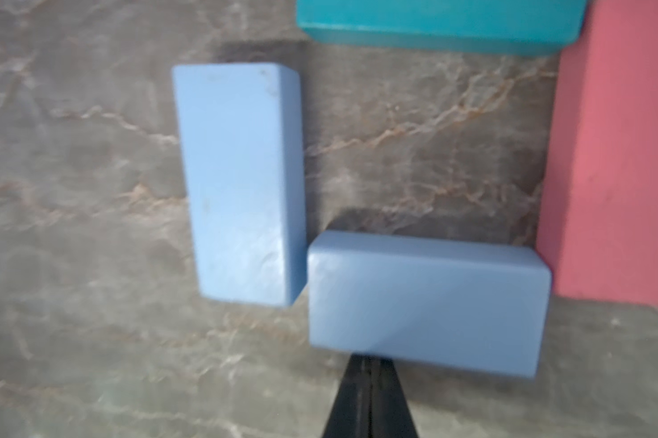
Q1. How long is the light blue block @ x=237, y=101 at its longest point? Reply in plain English.
A1. I'd put the light blue block @ x=237, y=101 at 5.9 cm.

Q2. Any idea how wide the light blue block @ x=237, y=101 is? Reply in plain English.
A2. Maybe 3.1 cm.

Q3. Checking: how far is the light blue block @ x=237, y=101 from my camera right now? Reply in plain English.
A3. That's 7.4 cm.

Q4. Report the point-to-point distance between the pink brick @ x=656, y=66 and the light blue block @ x=237, y=101. Reply in plain English.
A4. 9.1 cm

Q5. What's the distance to the pink brick from the camera position? Reply in plain English.
A5. Roughly 5.9 cm.

